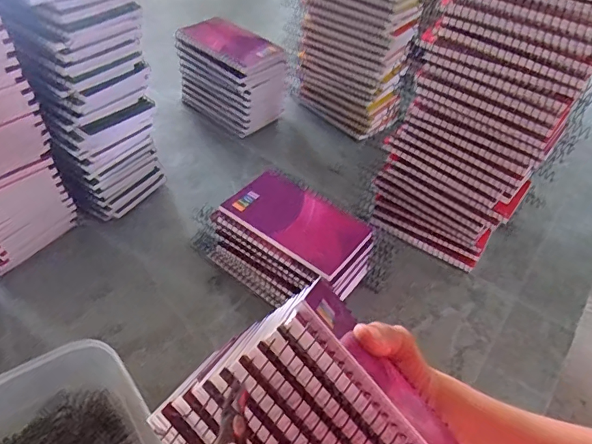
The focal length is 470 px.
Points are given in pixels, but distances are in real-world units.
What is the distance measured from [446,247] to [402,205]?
0.228ft

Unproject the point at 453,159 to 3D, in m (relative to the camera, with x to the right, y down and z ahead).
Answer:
(0.161, -0.064, 0.480)

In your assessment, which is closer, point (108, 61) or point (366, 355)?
point (366, 355)

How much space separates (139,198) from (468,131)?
37.5cm

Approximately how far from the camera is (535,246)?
575mm

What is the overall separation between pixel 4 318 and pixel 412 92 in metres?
0.45

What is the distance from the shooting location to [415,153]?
50.6cm

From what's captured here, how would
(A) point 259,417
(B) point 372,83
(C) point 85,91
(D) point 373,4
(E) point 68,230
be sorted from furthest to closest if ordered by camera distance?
(B) point 372,83, (D) point 373,4, (E) point 68,230, (C) point 85,91, (A) point 259,417

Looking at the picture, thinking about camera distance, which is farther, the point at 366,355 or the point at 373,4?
the point at 373,4

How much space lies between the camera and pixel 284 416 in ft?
0.75

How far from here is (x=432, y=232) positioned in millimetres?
542

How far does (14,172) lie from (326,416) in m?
0.37

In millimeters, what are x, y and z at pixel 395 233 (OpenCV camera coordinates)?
(119, 14, 562)

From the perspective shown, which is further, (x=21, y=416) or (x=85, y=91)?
(x=85, y=91)

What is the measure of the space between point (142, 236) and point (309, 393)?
0.35 m

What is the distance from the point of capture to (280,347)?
0.22 m

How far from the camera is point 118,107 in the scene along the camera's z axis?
472 millimetres

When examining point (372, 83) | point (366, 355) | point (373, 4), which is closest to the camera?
point (366, 355)

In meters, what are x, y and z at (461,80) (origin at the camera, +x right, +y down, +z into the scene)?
(0.153, -0.131, 0.433)

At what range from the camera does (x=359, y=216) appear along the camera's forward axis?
58.0cm

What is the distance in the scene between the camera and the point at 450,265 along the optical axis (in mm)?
537

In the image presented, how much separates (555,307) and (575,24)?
30.0 centimetres

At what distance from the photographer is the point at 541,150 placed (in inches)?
16.63
